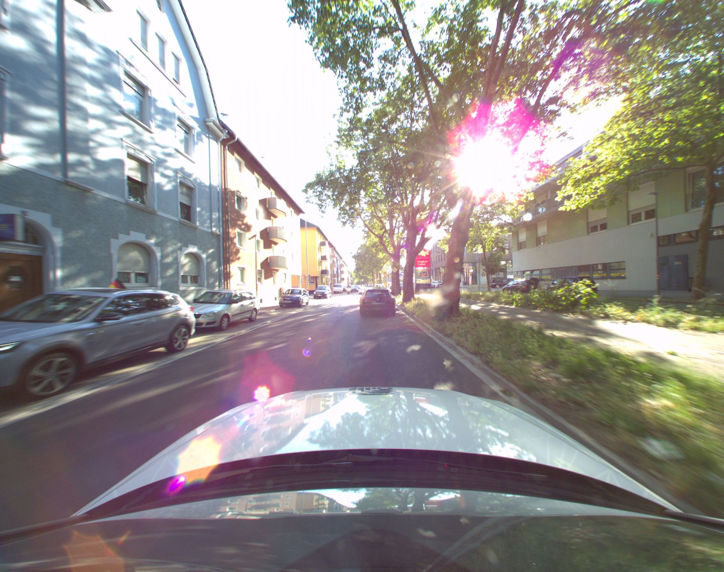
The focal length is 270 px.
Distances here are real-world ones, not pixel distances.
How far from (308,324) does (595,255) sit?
88.0ft

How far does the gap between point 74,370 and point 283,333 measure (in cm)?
501

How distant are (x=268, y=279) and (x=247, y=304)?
13708 millimetres

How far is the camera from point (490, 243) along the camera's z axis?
31.6 meters

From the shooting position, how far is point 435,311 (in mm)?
9608

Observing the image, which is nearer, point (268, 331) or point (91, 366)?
point (91, 366)

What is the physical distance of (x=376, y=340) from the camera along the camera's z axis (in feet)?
24.0

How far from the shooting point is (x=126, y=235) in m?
10.7

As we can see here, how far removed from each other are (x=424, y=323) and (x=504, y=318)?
2756 mm

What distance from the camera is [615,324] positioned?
22.1 ft

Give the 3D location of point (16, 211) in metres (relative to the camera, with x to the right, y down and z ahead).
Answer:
(-9.50, -1.94, 7.34)

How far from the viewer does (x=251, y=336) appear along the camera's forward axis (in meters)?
8.99

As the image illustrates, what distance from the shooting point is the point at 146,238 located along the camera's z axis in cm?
1160

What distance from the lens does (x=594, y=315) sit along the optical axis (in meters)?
8.23

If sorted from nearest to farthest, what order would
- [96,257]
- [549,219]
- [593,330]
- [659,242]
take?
[593,330] → [96,257] → [659,242] → [549,219]

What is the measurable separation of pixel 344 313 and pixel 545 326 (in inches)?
368

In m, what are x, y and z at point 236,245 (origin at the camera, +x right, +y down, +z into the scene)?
(-9.59, -2.81, 19.82)

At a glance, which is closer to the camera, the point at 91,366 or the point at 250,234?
the point at 91,366

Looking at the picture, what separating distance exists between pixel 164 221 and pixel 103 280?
414cm

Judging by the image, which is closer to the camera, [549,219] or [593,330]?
[593,330]

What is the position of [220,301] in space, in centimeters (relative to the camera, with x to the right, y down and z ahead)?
(-576, 67, 1067)

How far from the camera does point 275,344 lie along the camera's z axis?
285 inches

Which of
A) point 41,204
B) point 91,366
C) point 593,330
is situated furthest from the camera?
point 41,204
